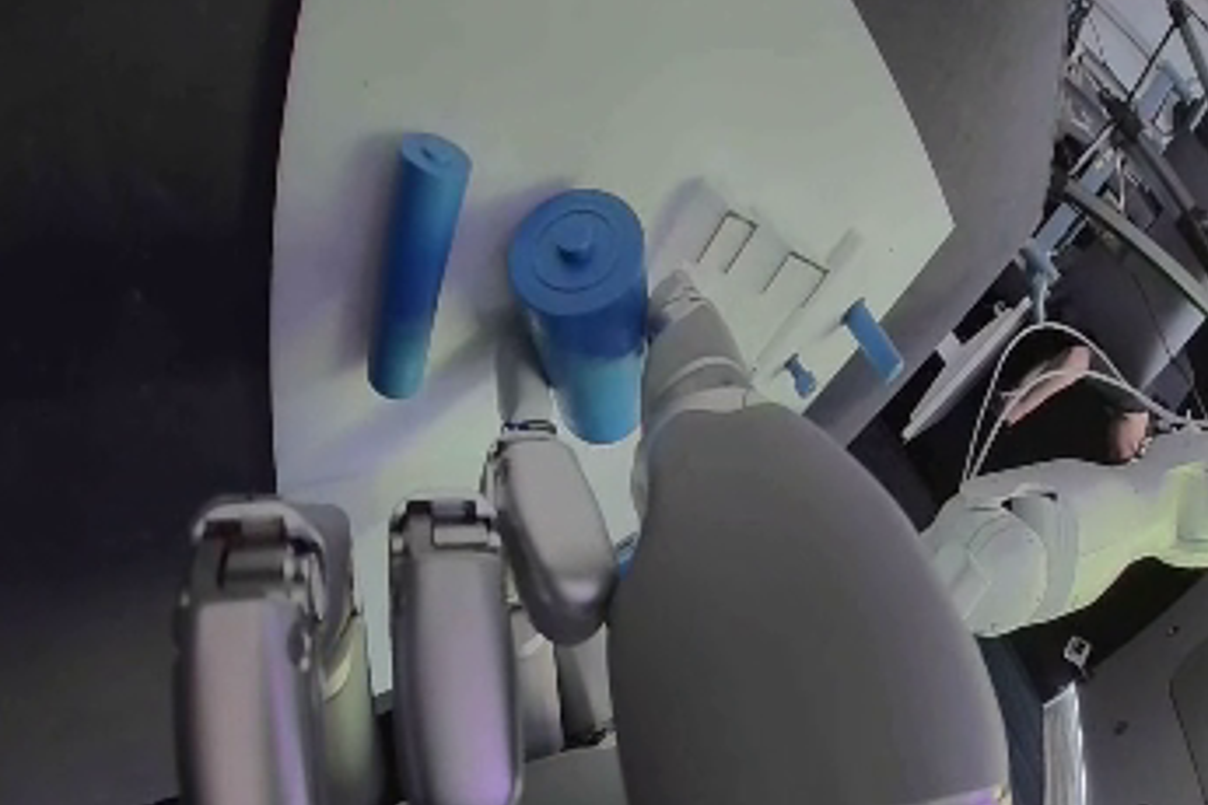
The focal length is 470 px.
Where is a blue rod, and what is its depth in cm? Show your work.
Position in the image: (414, 260)
Edge pixels: (400, 395), (437, 139)
Apparent size = √((437 − 400)² + (395 − 139)²) = 259 px
Physical size ≈ 4.8 cm
Distance from the camera = focal length × physical size ÷ apparent size = 470 × 4.8 ÷ 259 = 8.7 cm
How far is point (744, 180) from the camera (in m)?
0.144
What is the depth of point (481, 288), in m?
0.118
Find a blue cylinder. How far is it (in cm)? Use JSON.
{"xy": [586, 306], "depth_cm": 10.0}
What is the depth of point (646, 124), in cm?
10.9
